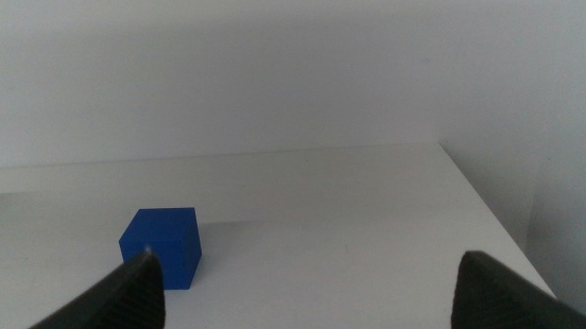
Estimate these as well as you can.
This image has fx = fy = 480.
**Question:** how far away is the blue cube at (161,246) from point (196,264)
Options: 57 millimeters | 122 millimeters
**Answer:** 57 millimeters

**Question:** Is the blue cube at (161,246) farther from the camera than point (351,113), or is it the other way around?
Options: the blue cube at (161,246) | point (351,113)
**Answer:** point (351,113)

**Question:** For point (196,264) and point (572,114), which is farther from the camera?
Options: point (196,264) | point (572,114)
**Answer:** point (572,114)

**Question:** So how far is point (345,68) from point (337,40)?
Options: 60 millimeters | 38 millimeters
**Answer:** 38 millimeters

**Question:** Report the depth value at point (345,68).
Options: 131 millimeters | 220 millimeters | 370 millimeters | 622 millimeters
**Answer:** 622 millimeters

